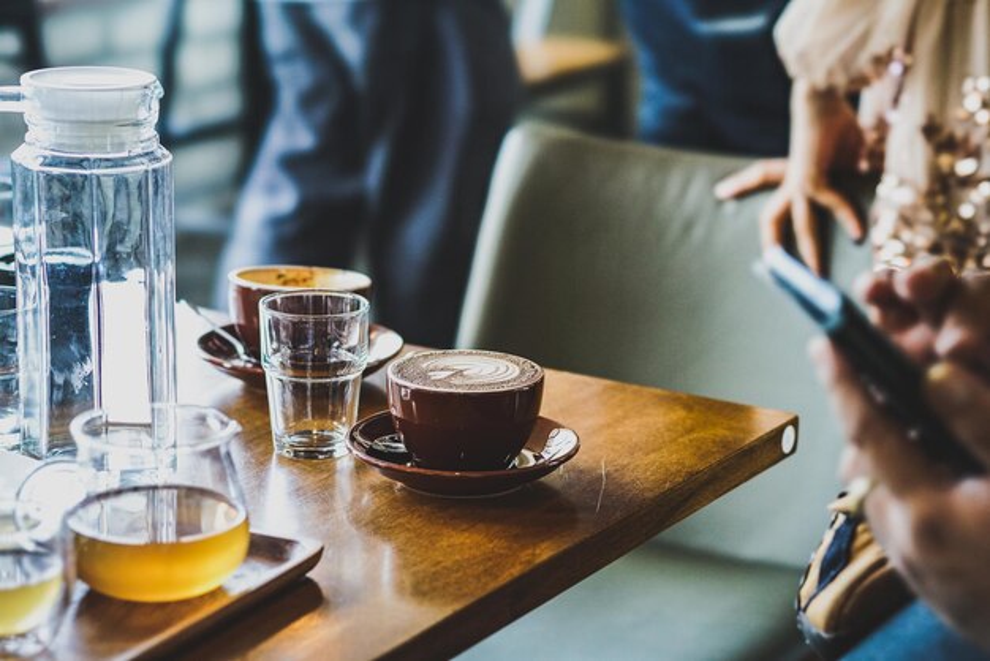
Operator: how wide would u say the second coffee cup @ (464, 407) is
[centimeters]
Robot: 9.0 cm
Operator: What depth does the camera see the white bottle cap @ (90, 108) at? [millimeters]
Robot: 1452 mm
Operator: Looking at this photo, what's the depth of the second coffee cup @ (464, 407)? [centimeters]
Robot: 144.9 cm
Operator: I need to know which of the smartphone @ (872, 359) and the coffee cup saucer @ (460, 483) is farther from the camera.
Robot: The coffee cup saucer
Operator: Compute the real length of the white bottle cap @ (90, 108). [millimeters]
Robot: 81 mm
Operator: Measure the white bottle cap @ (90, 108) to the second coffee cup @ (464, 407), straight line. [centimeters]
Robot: 28.8 cm
